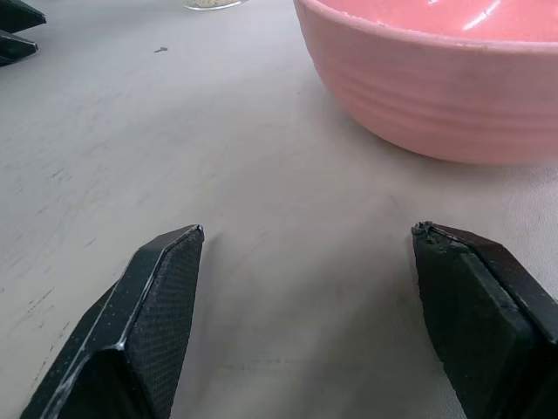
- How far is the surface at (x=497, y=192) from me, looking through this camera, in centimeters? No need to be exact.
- 11 cm, roughly.
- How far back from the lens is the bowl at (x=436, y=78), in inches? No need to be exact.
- Looks like 3 in.
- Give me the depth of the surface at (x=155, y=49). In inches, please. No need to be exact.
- The camera is 9 in from the surface at (x=155, y=49).
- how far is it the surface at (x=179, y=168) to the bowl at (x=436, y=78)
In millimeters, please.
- 102 mm
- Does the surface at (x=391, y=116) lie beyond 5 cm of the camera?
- yep
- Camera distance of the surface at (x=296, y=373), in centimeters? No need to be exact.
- 9 cm from the camera.
